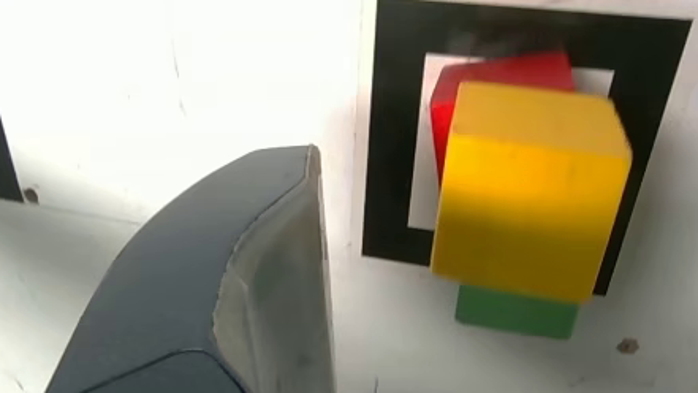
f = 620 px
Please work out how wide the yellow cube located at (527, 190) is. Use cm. 3.9 centimeters
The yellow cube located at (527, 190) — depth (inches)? 5.6 inches
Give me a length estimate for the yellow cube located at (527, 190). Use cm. 5.5 centimeters
